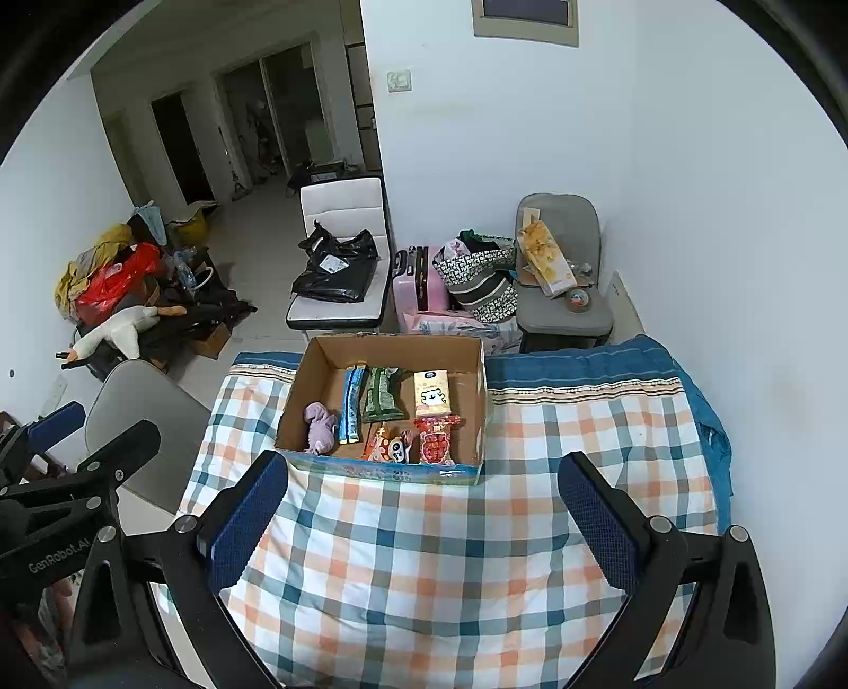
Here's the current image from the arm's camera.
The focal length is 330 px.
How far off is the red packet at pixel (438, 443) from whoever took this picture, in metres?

0.558 m

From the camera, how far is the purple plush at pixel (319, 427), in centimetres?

58.6 cm

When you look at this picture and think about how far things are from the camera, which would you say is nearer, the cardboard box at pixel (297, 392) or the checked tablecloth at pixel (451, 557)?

the checked tablecloth

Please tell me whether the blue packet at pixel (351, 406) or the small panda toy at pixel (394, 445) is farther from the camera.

the blue packet

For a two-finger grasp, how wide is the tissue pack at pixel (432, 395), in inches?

2.5 in

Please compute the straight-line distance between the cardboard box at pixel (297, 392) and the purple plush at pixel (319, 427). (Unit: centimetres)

7.7 cm

